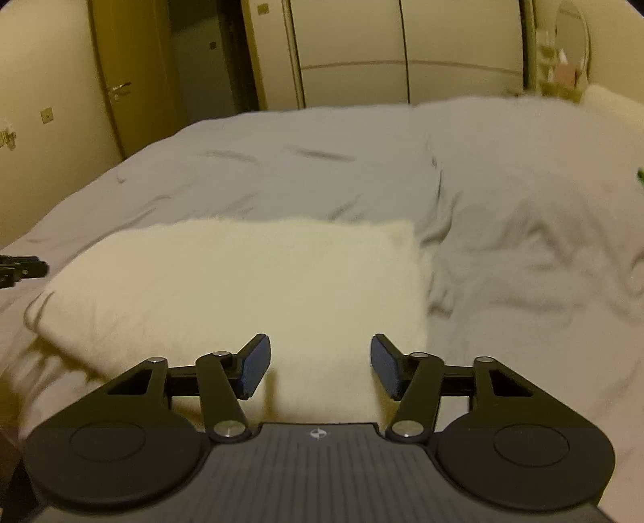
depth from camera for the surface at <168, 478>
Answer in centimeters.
3.9
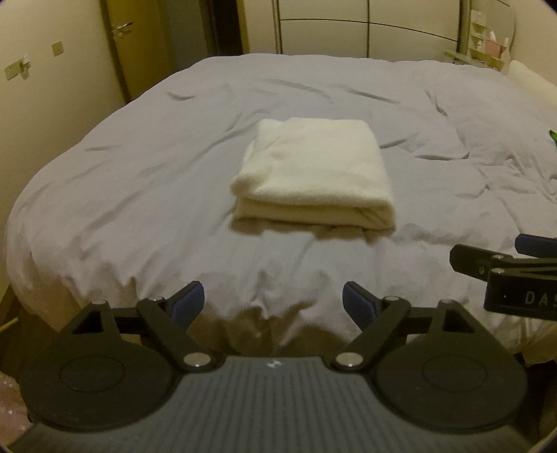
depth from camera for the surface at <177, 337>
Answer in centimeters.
7.1
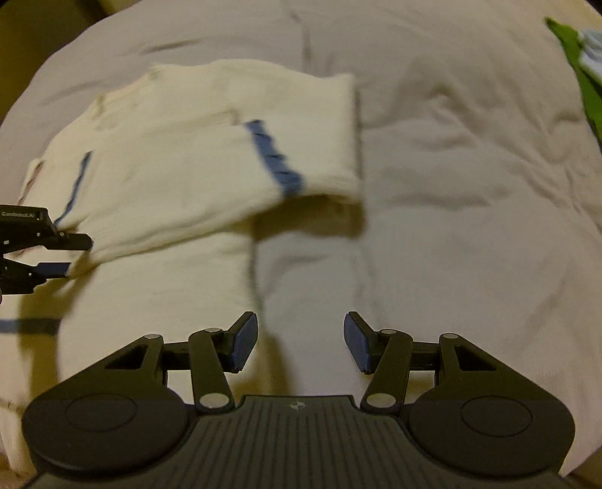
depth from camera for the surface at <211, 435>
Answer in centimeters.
4.6
